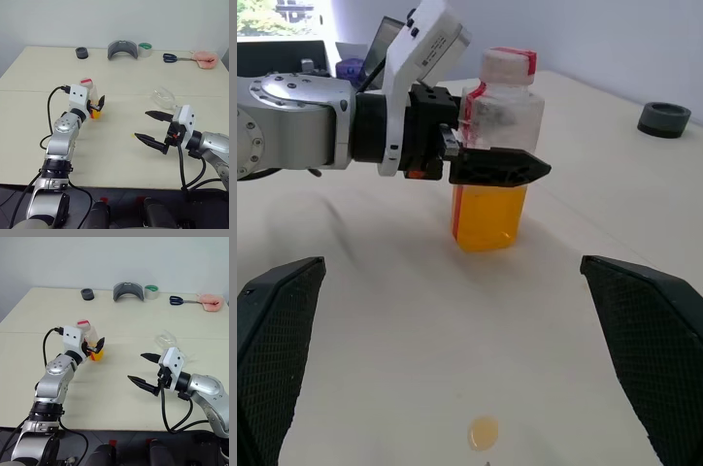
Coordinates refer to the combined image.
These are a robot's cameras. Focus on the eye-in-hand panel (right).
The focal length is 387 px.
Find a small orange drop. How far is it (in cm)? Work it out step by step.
Pixel: (484, 431)
Edges: (468, 433), (498, 433)
Apparent size = 498 - 468 = 30 px
Real size: about 1.7 cm
Depth = focal length * real size / apparent size = 387 * 1.7 / 30 = 21.9 cm
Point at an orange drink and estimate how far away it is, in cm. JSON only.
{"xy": [489, 215], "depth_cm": 32.1}
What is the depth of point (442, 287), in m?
0.312
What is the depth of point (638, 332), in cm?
7.9
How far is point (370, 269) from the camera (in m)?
0.326
